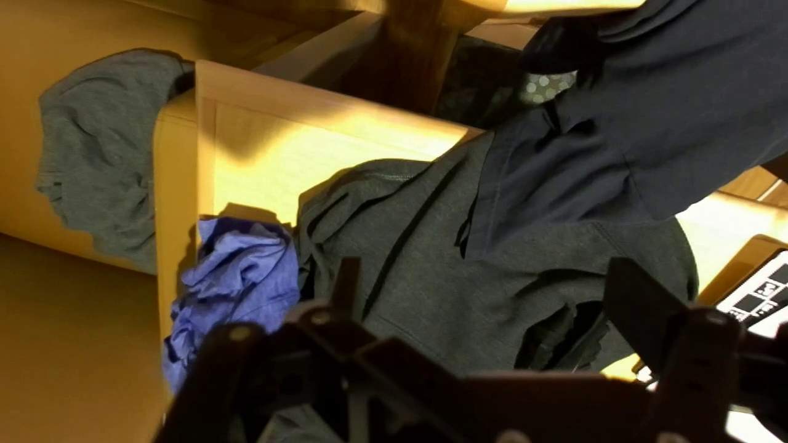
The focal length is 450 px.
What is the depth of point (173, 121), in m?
0.49
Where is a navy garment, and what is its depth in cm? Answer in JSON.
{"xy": [647, 135], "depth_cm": 29.2}
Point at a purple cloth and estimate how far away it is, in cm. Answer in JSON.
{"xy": [239, 271], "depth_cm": 39.0}
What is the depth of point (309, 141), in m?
0.40
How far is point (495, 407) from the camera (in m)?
0.08
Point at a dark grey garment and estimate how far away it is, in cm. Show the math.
Pixel: (102, 147)
Endpoints: (88, 233), (122, 51)
Size in pixels = √((122 − 88)² + (233 − 51)²) = 185 px
True size ≈ 29.6 cm
Depth = focal length × true size ÷ size in pixels = 450 × 29.6 ÷ 185 = 72.0 cm
